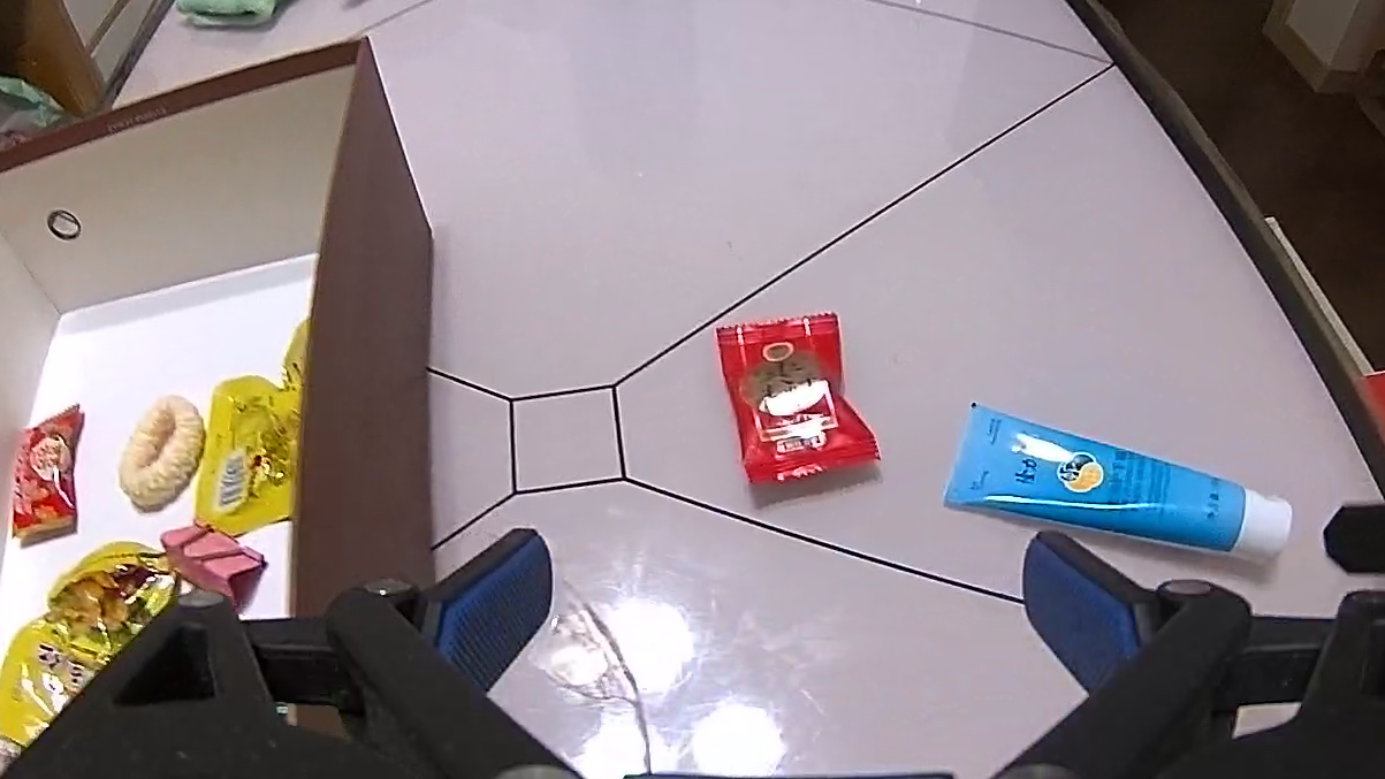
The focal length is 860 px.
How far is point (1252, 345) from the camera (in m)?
0.385
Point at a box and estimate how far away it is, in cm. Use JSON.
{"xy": [154, 247], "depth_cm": 34.8}
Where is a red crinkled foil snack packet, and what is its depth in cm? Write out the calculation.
Position in the image: (781, 367)
Edge pixels: (733, 408), (840, 384)
Apparent size = sqrt((840 - 733)**2 + (408 - 384)**2) = 110 px
Real size ~ 4.3 cm
Depth = focal length * real size / apparent size = 860 * 4.3 / 110 = 33.6 cm
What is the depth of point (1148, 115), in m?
0.491
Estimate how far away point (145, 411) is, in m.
0.311
